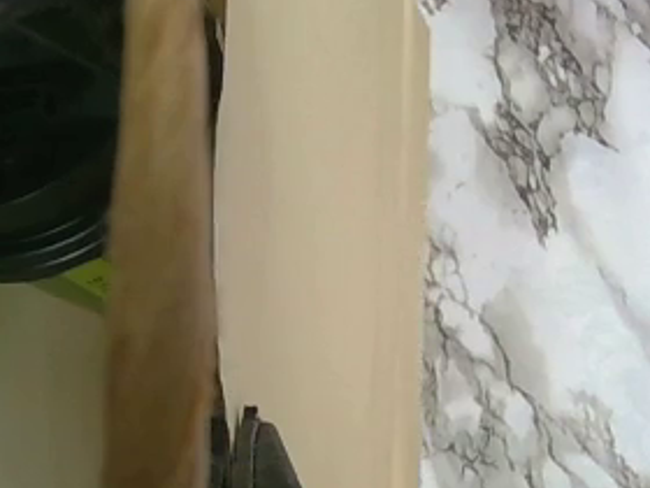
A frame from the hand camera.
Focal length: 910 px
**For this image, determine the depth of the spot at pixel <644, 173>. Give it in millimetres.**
Around 453 mm

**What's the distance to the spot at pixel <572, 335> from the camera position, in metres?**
Around 0.441 m

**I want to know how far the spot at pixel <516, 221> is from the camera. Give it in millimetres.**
Around 446 mm

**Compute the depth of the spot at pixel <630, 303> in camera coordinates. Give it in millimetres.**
Around 445 mm

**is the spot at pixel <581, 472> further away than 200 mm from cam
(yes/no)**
Yes

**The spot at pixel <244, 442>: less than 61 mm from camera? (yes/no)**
No

